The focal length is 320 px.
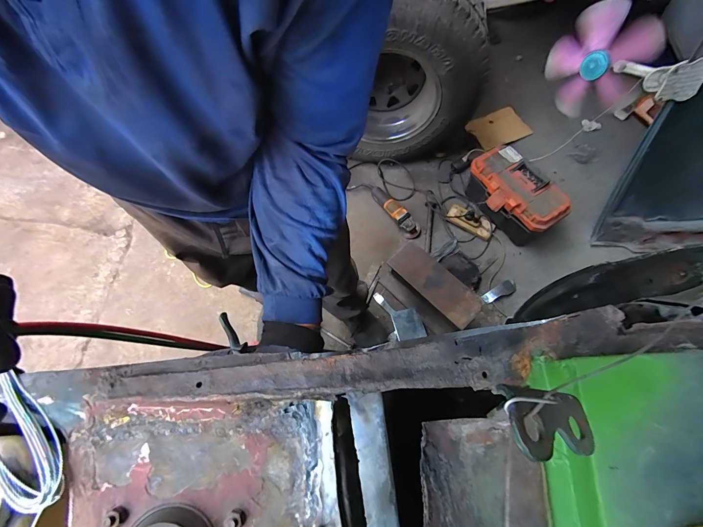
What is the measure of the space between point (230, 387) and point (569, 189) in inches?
67.64

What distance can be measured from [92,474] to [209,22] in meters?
0.367

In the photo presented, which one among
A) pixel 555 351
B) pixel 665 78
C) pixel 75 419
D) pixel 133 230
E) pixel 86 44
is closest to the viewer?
pixel 86 44

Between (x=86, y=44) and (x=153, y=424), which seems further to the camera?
(x=153, y=424)

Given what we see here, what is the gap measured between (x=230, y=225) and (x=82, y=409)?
36.8cm

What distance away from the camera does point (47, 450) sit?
278mm

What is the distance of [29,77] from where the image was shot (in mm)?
225

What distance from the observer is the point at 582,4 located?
106.0 cm

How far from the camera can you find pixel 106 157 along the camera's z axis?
1.025ft

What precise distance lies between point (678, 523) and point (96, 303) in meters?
1.745

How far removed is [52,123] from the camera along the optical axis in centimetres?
26.7

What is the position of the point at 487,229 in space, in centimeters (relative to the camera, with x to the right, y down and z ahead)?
(57.5, -14.4, 134.6)

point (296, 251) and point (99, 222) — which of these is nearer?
point (296, 251)

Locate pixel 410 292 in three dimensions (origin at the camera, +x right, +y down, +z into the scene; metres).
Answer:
(0.241, 0.116, 1.289)

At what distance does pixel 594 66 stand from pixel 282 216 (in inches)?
42.70

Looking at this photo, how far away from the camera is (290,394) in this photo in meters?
0.265

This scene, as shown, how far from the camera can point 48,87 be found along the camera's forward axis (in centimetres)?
23.6

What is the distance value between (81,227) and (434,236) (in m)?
1.690

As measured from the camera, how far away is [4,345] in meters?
0.217

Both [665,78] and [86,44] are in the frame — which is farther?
[665,78]

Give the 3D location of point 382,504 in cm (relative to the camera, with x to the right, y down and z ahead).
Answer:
(2.8, 21.8, 28.8)

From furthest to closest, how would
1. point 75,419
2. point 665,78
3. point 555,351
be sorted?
point 665,78
point 75,419
point 555,351

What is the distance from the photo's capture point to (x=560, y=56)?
3.349ft
